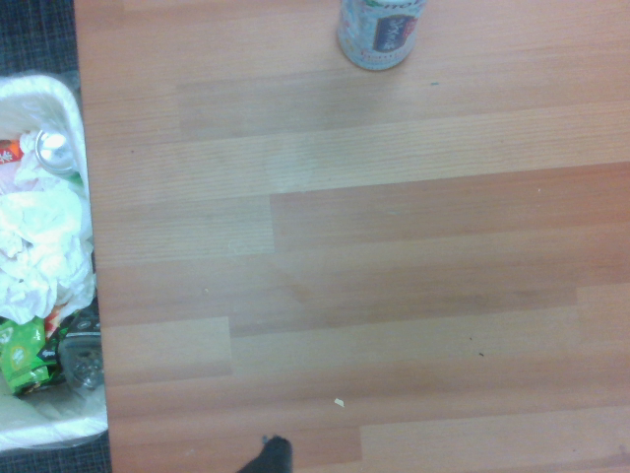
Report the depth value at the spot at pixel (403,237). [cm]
48.2
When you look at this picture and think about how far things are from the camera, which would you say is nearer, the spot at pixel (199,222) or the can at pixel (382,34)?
can at pixel (382,34)
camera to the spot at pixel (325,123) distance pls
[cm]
48.4
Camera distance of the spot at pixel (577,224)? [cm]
48.2
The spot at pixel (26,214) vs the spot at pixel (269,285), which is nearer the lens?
spot at pixel (269,285)
